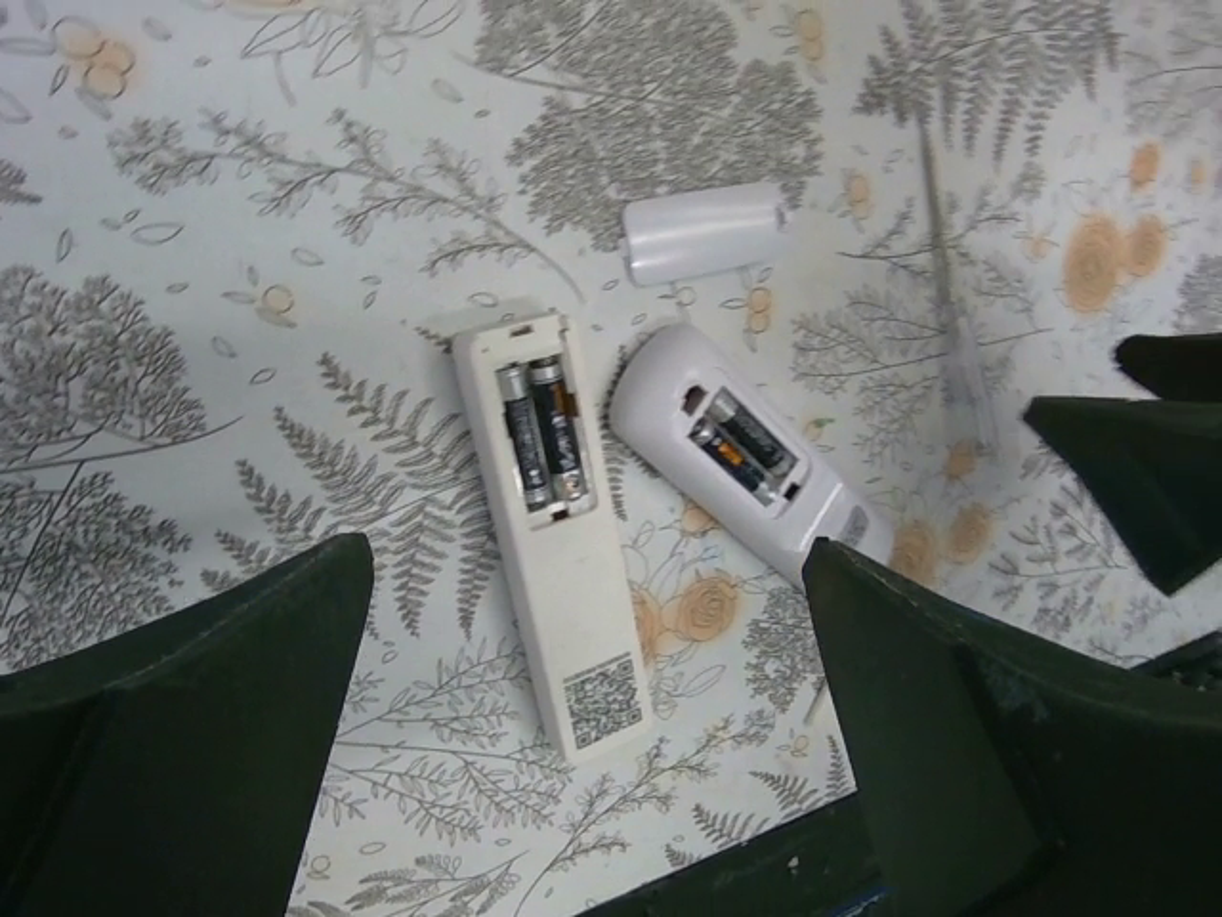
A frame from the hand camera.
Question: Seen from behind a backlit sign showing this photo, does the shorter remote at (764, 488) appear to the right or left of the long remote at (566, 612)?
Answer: left

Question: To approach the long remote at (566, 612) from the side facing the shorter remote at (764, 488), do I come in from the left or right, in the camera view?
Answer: right

